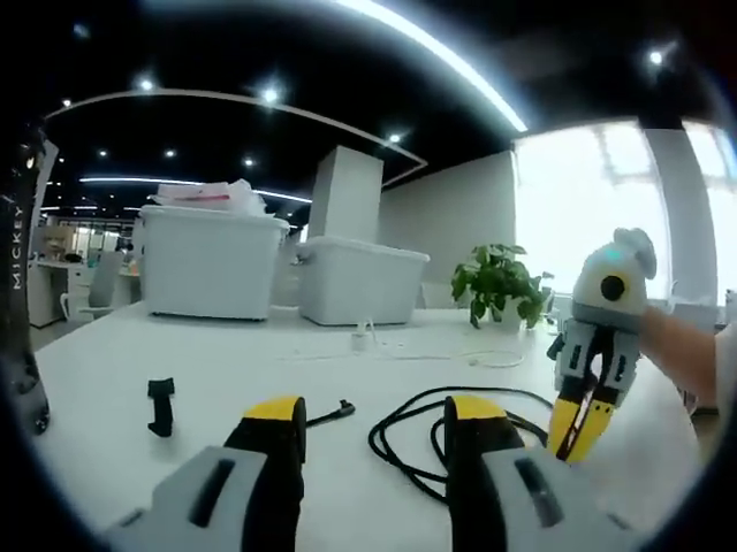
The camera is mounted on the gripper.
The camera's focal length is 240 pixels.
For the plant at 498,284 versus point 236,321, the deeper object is the plant at 498,284.
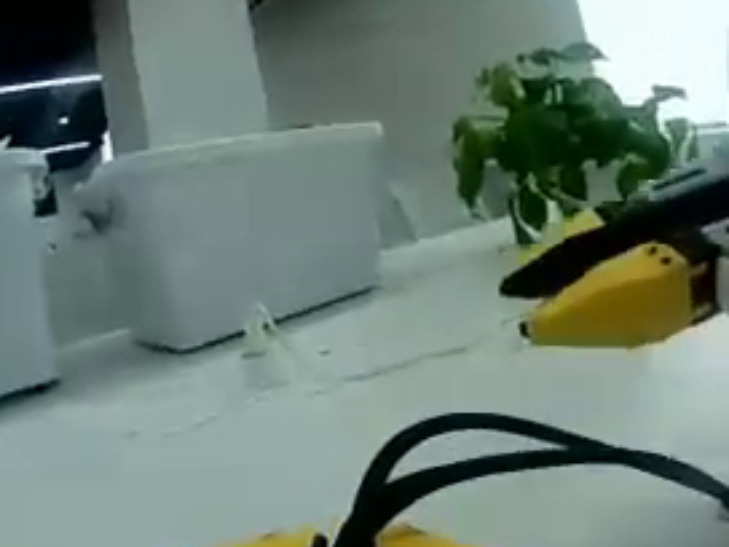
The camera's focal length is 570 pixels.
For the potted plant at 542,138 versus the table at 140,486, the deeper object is the potted plant.
